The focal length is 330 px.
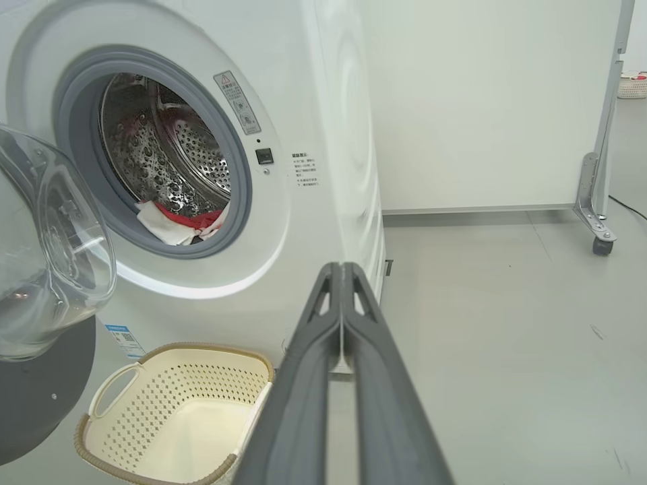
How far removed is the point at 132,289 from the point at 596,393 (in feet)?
2.630

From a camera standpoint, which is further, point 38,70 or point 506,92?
point 506,92

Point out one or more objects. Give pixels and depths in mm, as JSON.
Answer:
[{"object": "washing machine", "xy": [315, 101], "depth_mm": 357}, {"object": "white partition", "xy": [490, 101], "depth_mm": 789}, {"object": "cream basket", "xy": [179, 418], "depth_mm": 594}]

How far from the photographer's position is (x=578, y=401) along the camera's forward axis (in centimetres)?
51.5

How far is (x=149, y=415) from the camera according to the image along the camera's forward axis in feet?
1.846

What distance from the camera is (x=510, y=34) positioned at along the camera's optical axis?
702 millimetres

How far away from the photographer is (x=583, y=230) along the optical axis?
89.5 centimetres

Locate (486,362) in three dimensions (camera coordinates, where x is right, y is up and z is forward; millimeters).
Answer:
(299, -221, 605)

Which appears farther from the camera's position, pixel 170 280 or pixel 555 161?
pixel 555 161

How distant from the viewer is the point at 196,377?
0.602m

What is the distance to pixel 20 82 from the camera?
0.427 meters

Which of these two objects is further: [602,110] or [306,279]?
[602,110]

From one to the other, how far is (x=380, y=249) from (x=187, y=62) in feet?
1.919

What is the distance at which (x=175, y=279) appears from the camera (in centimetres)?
57.7

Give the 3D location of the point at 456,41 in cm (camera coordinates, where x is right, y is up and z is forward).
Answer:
(29.9, 45.3, 73.4)

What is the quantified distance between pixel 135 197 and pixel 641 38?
2.644m

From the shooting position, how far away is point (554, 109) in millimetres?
767

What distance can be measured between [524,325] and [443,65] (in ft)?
1.984
